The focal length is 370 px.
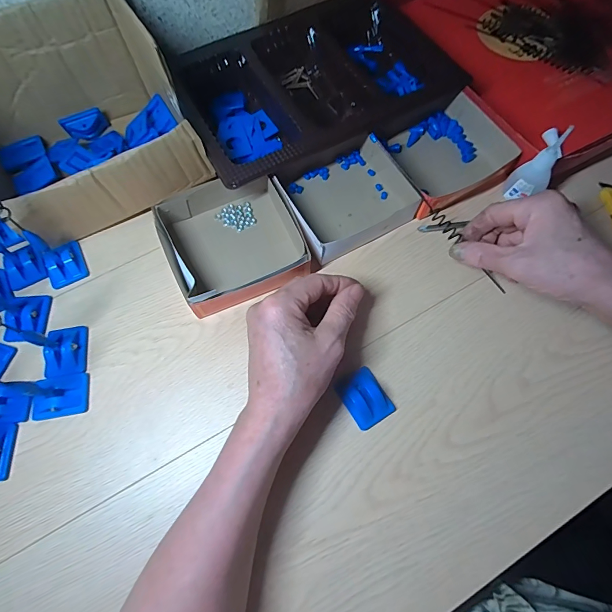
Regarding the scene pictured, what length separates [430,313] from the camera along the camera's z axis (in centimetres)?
34.8

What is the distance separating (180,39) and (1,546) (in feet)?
1.705

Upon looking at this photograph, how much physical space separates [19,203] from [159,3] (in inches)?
10.15

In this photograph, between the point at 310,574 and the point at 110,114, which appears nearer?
the point at 310,574

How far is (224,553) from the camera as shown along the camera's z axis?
0.741 feet

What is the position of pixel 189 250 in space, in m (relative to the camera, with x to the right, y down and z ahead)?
(-0.118, -0.056, 0.374)

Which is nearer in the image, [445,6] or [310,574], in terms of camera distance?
[310,574]

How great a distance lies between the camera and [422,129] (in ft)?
1.385

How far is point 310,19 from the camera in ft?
1.420

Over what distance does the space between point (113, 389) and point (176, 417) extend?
6.5 centimetres

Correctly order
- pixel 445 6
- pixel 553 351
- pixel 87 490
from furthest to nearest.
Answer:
1. pixel 445 6
2. pixel 553 351
3. pixel 87 490

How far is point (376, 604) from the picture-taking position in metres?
0.269

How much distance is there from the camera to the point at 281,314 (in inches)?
10.65

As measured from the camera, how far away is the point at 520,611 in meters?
0.291

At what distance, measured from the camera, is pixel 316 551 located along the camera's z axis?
11.07 inches

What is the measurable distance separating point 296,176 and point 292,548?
350 mm

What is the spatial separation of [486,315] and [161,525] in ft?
1.087

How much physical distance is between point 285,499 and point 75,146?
0.419 metres

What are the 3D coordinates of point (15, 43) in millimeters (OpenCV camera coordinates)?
(-274, -248, 349)

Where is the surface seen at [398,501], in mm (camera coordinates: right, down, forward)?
(74, 155, 293)

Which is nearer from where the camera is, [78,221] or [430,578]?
[430,578]

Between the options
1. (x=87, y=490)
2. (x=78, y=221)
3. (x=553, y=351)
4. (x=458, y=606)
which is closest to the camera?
(x=458, y=606)

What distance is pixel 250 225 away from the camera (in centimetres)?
38.8
